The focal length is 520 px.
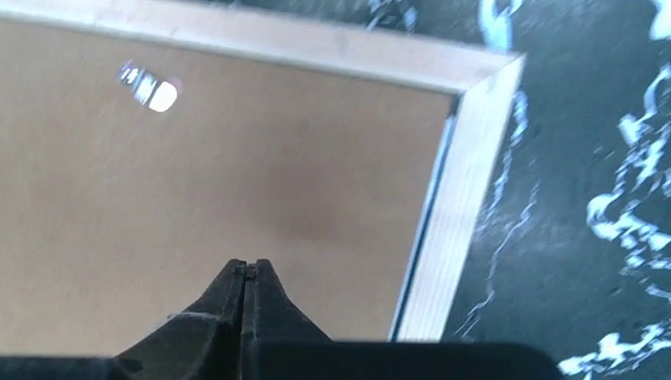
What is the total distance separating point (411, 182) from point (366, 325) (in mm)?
61

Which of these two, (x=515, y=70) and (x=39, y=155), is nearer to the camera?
(x=515, y=70)

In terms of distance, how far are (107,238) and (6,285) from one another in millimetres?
59

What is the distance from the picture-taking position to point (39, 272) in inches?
8.48

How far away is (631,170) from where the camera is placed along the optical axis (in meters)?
0.194

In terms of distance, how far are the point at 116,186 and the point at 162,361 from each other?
147 millimetres

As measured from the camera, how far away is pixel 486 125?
0.573 feet

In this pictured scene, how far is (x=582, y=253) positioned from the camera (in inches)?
8.03

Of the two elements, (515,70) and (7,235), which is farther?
(7,235)

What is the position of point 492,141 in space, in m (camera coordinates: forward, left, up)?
(0.176, -0.050, 0.015)

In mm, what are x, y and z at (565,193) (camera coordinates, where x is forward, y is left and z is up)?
(198, -82, -1)

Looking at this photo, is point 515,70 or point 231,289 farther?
point 515,70

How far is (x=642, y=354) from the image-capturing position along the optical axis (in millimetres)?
214

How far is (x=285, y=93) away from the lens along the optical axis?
18.4 cm

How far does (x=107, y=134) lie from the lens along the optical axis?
0.195 m

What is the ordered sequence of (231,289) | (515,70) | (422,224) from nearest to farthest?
(231,289) → (515,70) → (422,224)

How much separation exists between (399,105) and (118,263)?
131 mm

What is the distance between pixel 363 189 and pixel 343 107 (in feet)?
0.100

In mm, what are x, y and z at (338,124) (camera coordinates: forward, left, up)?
(186, -1, 23)

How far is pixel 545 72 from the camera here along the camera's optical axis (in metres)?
0.187

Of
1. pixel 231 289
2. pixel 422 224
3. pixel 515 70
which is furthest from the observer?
pixel 422 224

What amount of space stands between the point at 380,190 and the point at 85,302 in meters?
0.138

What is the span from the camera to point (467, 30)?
18.5 cm
